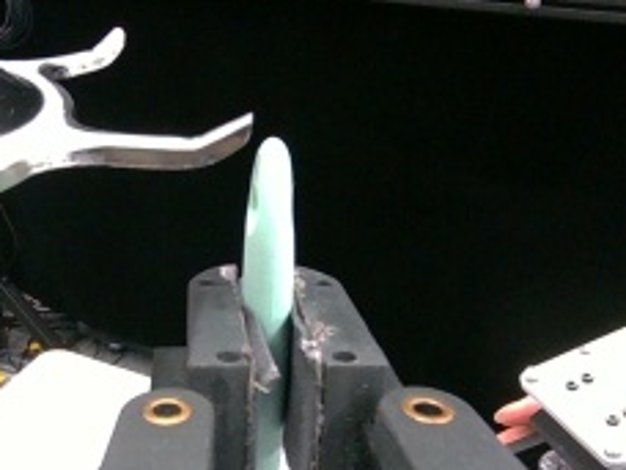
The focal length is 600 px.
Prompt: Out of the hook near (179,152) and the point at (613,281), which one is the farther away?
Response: the point at (613,281)

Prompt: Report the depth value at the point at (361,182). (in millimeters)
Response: around 1178 mm

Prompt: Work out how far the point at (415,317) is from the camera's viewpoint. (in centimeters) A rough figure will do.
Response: around 126 cm

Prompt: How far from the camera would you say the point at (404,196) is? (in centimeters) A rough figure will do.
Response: around 117 cm

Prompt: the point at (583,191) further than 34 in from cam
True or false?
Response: true

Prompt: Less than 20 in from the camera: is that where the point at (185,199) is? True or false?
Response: false

